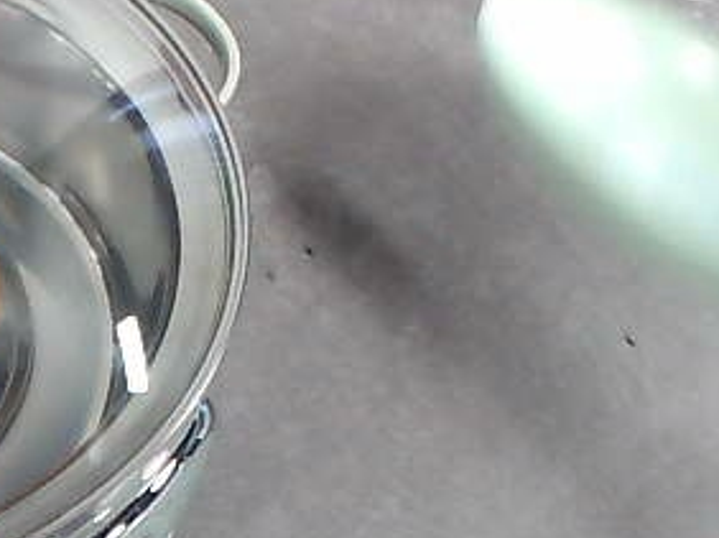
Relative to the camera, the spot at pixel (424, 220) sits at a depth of 57.0 cm.
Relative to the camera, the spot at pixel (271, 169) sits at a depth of 55.6 cm.
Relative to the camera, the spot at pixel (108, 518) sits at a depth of 31.6 cm.
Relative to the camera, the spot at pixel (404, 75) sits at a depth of 62.0 cm.
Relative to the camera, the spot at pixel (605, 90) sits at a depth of 46.6 cm.
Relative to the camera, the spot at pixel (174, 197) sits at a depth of 37.5 cm.
